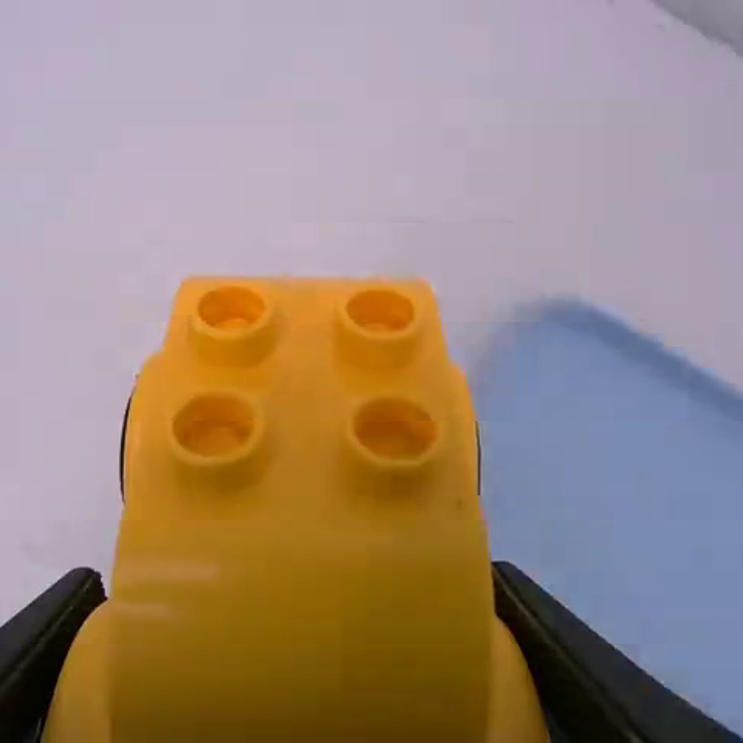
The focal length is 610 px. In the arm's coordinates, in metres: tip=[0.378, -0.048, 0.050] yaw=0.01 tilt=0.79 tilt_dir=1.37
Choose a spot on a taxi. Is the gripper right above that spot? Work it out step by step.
Taxi: pixel (301, 513)
Going straight down, the gripper lands at: (298, 601)
Error right in the image: about -0.007 m
Error up in the image: about 0.010 m
Image right, in the arm's axes = (cos(yaw), sin(yaw)) = (cos(0.01), sin(0.01)) = (1.000, 0.010)
Image up, in the arm's axes = (-sin(yaw), cos(yaw)) = (-0.010, 1.000)
Move = error right * image right + error up * image up = -0.007 * (1.000, 0.010) + 0.010 * (-0.010, 1.000) = (-0.007, 0.010) m
New position = tip + move = (0.378, -0.048) + (-0.007, 0.010) = (0.371, -0.038) m
Length of the move = sqrt((-0.007)^2 + 0.010^2) = 0.012 m
Lined up (within 0.02 m)? 0.012 < 0.02, so yes
